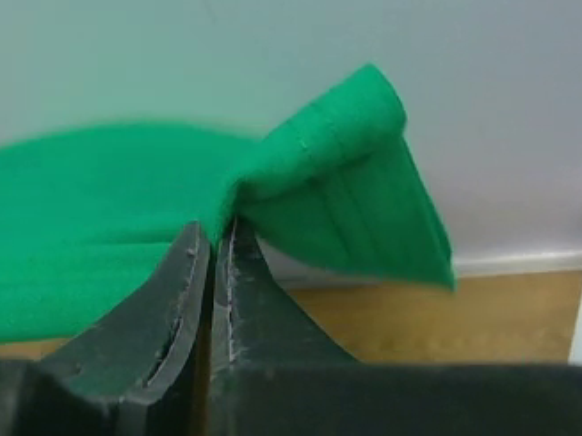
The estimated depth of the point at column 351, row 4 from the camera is 16.8 in.
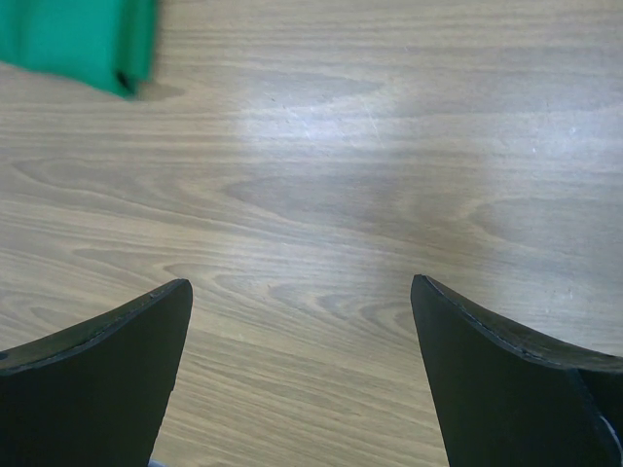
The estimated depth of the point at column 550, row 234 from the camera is 7.8 in.
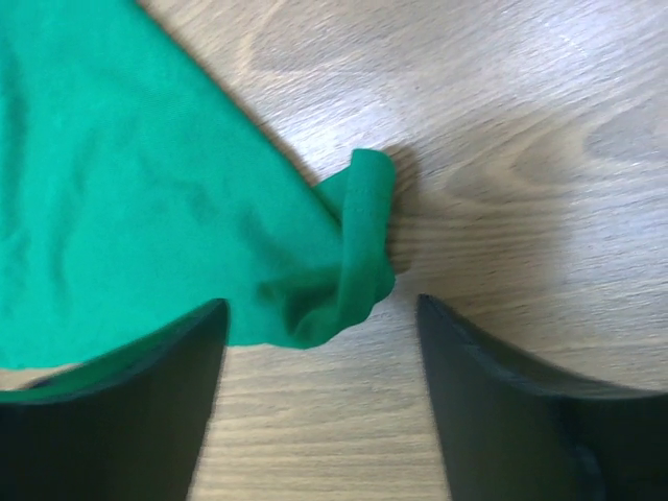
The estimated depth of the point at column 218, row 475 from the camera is 9.0 in.
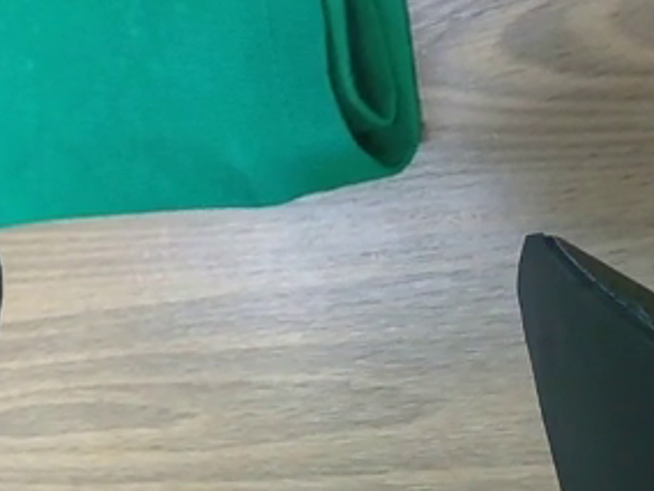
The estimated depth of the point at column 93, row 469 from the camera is 10.3 in.
